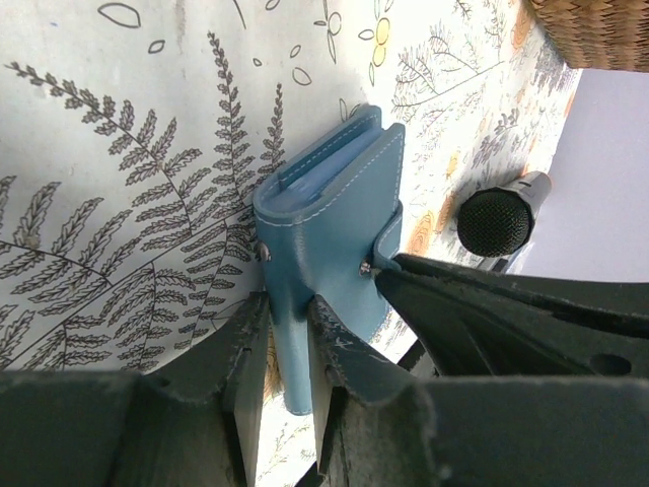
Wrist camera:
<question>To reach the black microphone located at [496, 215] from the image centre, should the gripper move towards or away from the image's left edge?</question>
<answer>away from</answer>
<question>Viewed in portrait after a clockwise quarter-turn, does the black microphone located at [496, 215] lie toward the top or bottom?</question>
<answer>bottom</answer>
